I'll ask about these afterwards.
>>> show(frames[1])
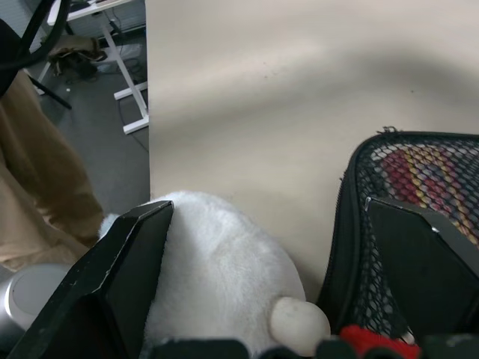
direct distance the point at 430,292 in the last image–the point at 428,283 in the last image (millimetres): 2
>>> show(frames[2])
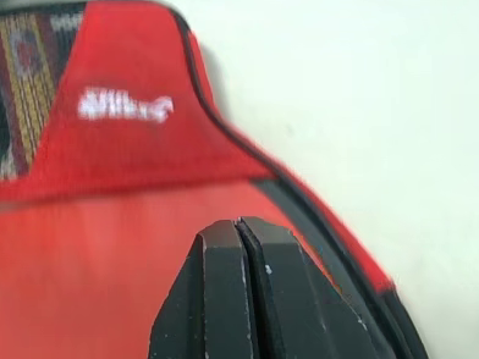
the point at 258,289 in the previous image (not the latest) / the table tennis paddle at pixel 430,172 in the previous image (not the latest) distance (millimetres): 121
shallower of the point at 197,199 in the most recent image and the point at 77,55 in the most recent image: point at 197,199 in the most recent image
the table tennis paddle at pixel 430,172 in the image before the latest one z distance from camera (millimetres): 151
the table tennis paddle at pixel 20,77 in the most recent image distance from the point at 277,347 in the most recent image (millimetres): 164
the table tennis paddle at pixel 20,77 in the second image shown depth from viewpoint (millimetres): 183
